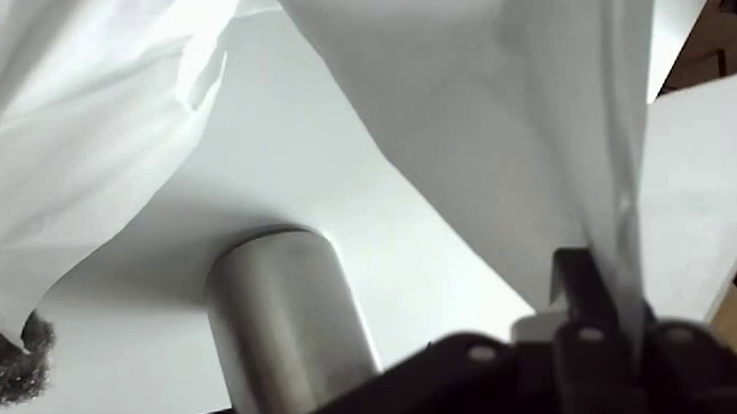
(1) How much extra distance from the camera does point (140, 303) have compared with point (252, 81)? Give it in m. Number only.
Solution: 0.106
(2) Distance of the metal cylinder at (286, 320) from the lens? Give it in m. Number only.
Solution: 0.469
(3) Which of the two, point (203, 237) or point (384, 284), is further from the camera?
Solution: point (384, 284)
(4) what depth is point (180, 194) at
Give it in m. Number only.
Solution: 0.458
(5) Between point (180, 194) and the metal cylinder at (286, 320), how far is it? Give it in m. Number only.
Solution: 0.095
(6) Camera distance of point (352, 245)? Give it in m. Number only.
Solution: 0.544
(7) Tell me how far into the scene point (548, 242) sits, measured from the camera. Give it in m. Number only.
Solution: 0.170
(8) Based on this photo, what's the distance between point (384, 284) and point (252, 81)? Give it in m. Number only.
Solution: 0.229
